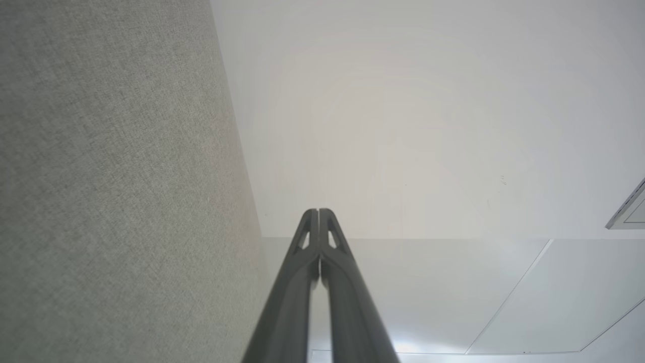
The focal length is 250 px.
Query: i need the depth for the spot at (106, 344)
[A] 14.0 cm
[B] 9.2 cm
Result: A
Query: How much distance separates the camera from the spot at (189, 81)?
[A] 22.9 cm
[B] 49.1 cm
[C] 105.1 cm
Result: A
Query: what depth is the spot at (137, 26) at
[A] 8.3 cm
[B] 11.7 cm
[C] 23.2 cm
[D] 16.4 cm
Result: D
